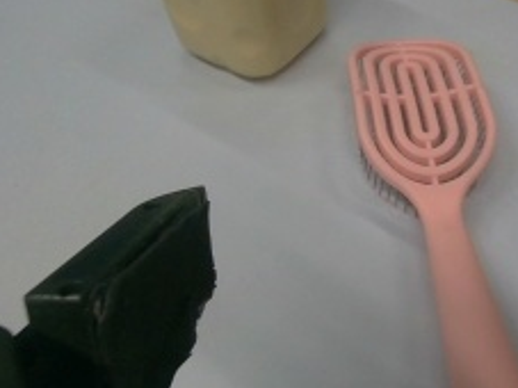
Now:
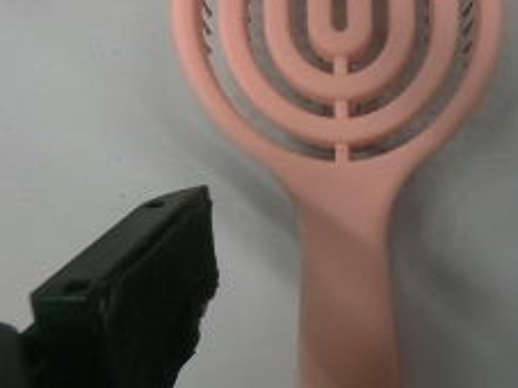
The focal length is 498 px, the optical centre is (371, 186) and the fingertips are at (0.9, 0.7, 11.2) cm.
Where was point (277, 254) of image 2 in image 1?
[402, 253]
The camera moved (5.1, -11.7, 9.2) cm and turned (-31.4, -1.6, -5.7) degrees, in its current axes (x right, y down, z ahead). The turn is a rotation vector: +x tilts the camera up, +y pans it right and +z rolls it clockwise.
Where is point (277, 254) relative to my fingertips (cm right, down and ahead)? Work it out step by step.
In image 1: (402, 253)
Lens distortion: small
Without the rotation = (402, 253) rotated by (31.4, 1.6, 5.7) degrees = (427, -29)
Disparity in y = -29 - 254 = -283 px
Pixels from centre = -29 - 186 = -215 px
Depth = (focal length * move down - pixels from centre * move ahead) / disparity = (498 * (-11.7) - (-215) * 9.2) / (-283) = (-5826.6 - (-1978)) / (-283) = -3848.6 / (-283) = 13.6 cm
Right of the camera = (x - centre x) * depth / focal length = (277 - 371) * 13.6 / 498 = -2.6 cm
Down from the camera = (y - centre y) * depth / focal length = (254 - 186) * 13.6 / 498 = 1.9 cm
From the fingertips = (right, down, depth) - fingertips = (-2.6, 1.9, 13.6) - (0.9, 0.7, 11.2) = (-3.5, 1.2, 2.4) cm
Between the fingers? no
